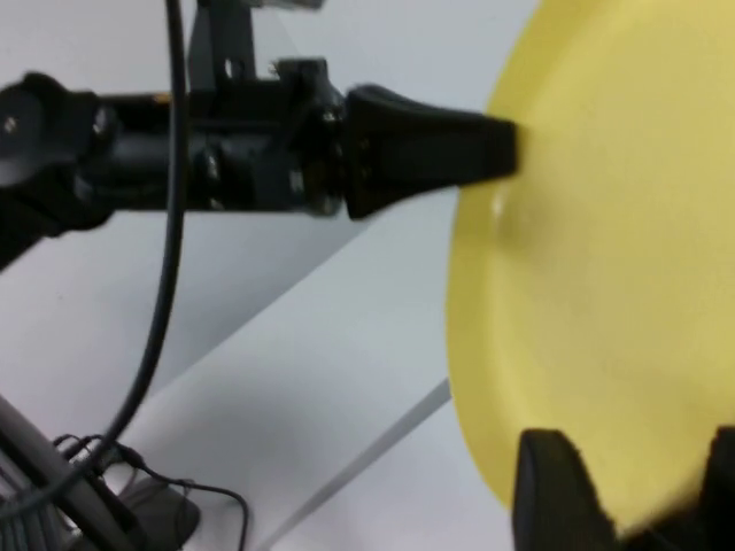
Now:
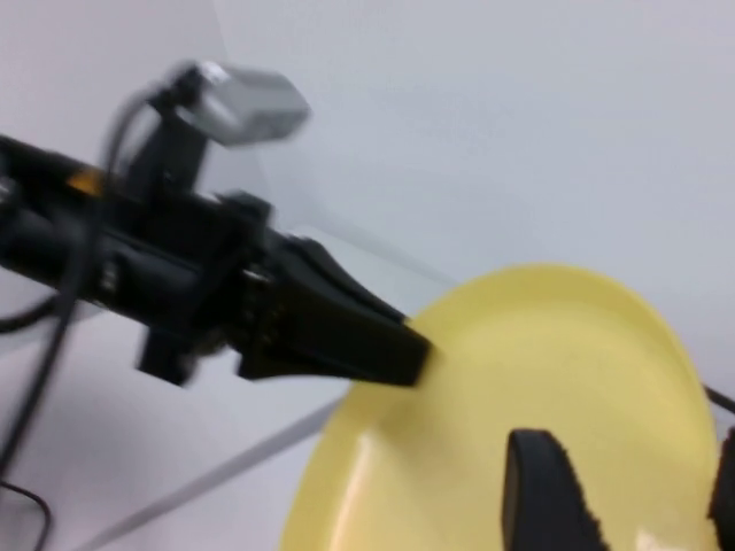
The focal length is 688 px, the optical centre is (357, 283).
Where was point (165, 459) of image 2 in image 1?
[336, 436]
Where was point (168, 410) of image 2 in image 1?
[328, 392]
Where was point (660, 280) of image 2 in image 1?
out of view
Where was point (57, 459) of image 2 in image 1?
[241, 456]
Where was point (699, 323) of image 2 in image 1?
out of view
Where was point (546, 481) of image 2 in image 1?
on the gripper
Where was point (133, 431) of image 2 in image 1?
[302, 417]
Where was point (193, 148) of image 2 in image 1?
moved
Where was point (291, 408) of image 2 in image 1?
[443, 364]
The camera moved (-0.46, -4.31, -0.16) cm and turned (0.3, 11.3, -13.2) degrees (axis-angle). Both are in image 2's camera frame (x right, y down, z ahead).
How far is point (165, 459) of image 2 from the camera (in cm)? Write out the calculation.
Same point in image 1: (336, 436)
Lens distortion: small
With the camera's turn undone = (336, 436) rotated by (-0.3, -11.3, 13.2) degrees = (162, 420)
Disparity in y = 420 − 459 = -39 px
Pixels from centre = 420 − 283 = 137 px
Depth = (focal length × move down − pixels from centre × move ahead) ÷ disparity = (688 × (-4.31) − 137 × (-0.16)) ÷ (-39) = (-2965.28 − (-21.92)) ÷ (-39) = -2943.36 ÷ (-39) = 75.5 cm
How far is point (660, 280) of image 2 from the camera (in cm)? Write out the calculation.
Same point in image 1: out of view, so can't triangulate
Estimated depth ≈ 67.0 cm
